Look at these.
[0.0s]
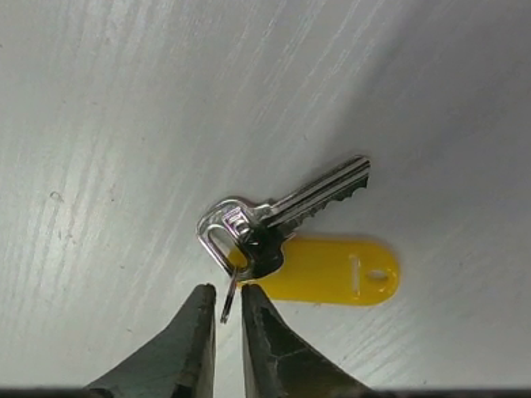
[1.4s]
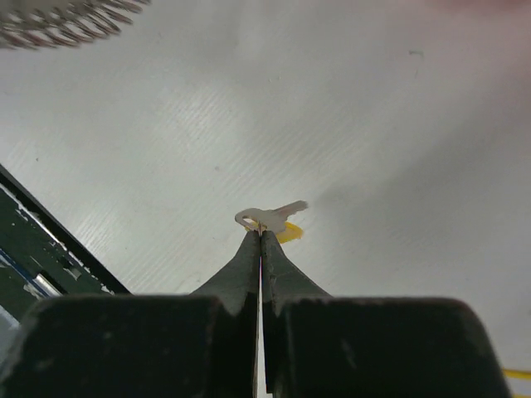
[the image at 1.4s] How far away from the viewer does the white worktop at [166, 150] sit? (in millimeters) I'd estimate 258 mm.
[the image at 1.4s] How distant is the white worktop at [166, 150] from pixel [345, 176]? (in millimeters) roughly 141 mm
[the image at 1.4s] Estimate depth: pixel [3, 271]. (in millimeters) That's 324 mm.
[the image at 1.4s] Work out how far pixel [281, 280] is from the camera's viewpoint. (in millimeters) I'd say 88 mm.
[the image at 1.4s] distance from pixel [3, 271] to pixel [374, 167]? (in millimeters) About 367 mm.
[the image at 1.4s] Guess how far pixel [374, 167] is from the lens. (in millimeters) Approximately 232 mm.
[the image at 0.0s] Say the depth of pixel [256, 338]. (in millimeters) 102 mm or so.
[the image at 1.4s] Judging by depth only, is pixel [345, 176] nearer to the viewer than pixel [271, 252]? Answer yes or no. No
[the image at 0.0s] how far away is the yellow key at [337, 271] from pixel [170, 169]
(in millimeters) Straight line: 54 mm.
